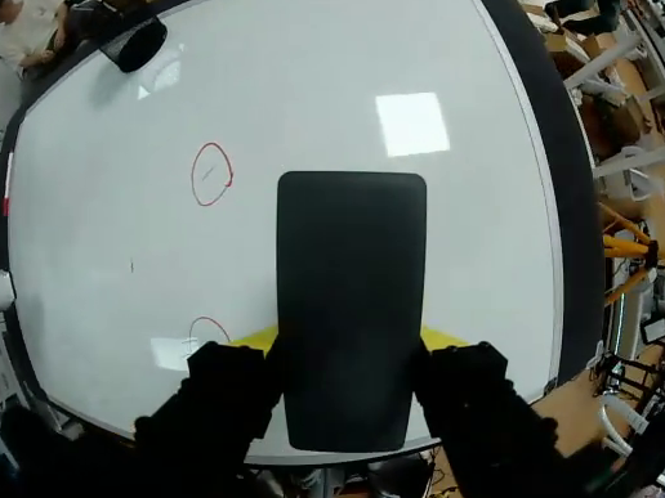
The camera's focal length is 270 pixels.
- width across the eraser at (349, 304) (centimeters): 5
